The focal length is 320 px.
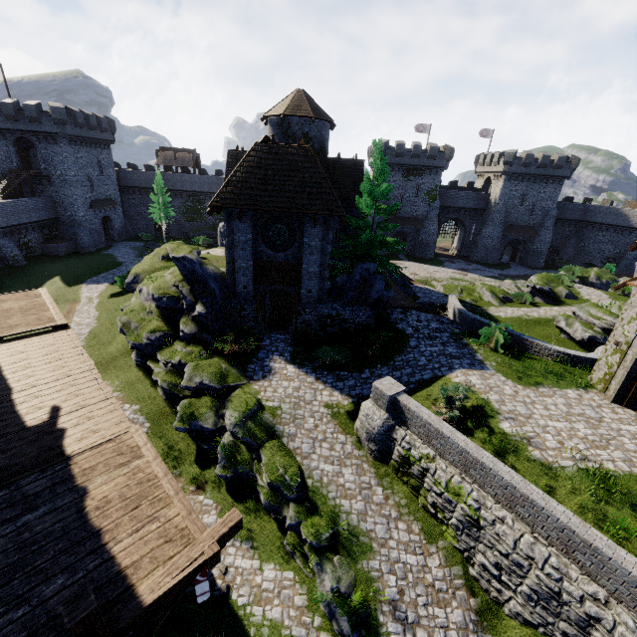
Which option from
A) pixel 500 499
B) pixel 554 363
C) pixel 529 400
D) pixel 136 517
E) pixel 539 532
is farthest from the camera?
pixel 554 363

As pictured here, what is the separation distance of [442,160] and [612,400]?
46181 mm

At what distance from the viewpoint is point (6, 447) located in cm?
755

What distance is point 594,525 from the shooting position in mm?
8875

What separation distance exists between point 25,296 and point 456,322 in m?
23.3

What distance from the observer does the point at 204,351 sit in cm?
1725

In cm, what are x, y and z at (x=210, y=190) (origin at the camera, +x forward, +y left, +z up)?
(5406, 1833, 2171)

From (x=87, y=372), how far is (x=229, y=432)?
630 centimetres

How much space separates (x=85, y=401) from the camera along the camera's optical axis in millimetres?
9125

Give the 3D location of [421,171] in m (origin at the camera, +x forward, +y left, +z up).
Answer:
(50.47, -16.32, 23.26)

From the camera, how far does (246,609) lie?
31.8 feet

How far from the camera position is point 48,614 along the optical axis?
479cm

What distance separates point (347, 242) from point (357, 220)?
4.78 ft

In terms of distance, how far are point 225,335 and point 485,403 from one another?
13.7m

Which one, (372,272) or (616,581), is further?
(372,272)

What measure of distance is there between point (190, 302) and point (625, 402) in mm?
20906

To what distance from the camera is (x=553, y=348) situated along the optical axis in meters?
16.1

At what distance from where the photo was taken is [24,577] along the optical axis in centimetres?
518

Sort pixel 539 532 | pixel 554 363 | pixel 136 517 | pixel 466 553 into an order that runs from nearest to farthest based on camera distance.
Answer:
pixel 136 517 → pixel 539 532 → pixel 466 553 → pixel 554 363

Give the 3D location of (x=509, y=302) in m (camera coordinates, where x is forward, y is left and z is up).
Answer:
(29.17, -17.46, 1.50)

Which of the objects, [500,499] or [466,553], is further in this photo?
[466,553]

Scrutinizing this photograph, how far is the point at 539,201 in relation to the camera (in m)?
52.3

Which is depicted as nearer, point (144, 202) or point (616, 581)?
point (616, 581)
